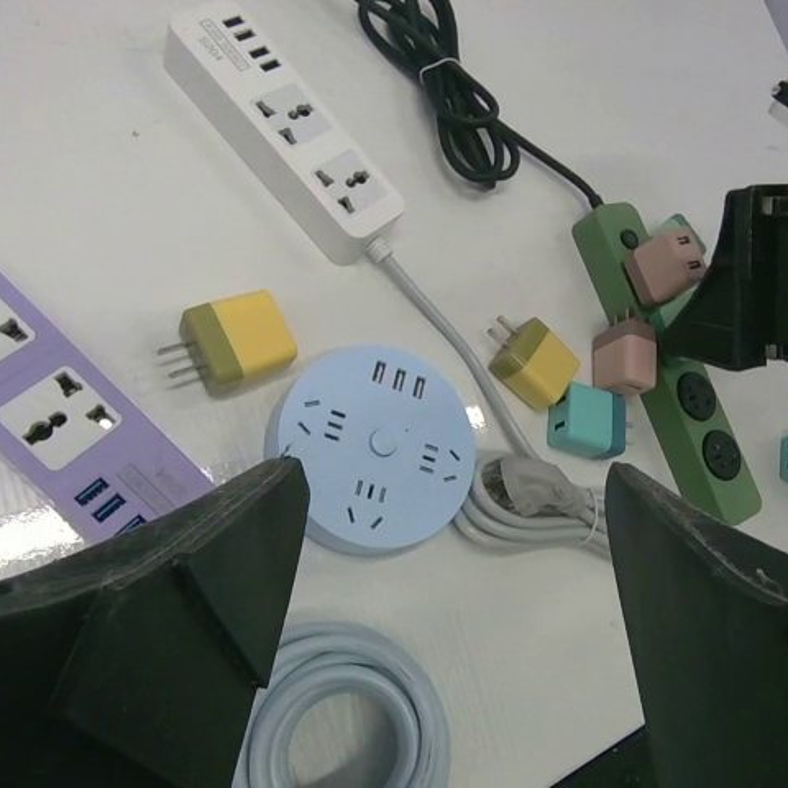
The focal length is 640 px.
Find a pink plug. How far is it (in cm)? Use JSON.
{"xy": [667, 266], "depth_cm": 42.5}
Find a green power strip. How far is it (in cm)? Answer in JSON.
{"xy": [695, 435], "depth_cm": 44.4}
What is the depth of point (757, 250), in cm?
34.9
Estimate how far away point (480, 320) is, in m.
0.419
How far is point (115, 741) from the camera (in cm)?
7.3
